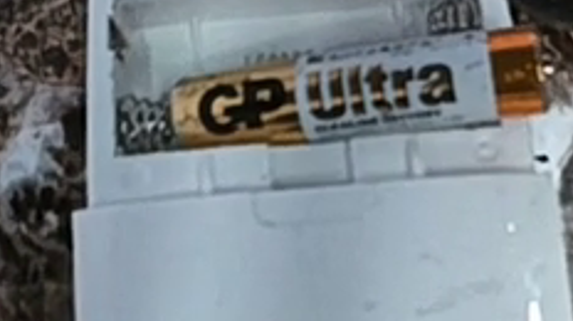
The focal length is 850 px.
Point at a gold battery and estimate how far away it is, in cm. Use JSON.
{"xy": [245, 107], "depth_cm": 9.5}
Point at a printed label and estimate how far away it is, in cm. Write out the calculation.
Pixel: (403, 85)
Edges: (296, 95), (493, 76)
Size in pixels = sqrt((493 - 296)^2 + (95 - 76)^2) = 198 px
True size ≈ 2.2 cm
Depth = focal length * true size / size in pixels = 850 * 2.2 / 198 = 9.4 cm
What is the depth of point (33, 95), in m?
0.110
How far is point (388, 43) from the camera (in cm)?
9.4
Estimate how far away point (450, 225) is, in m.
0.091
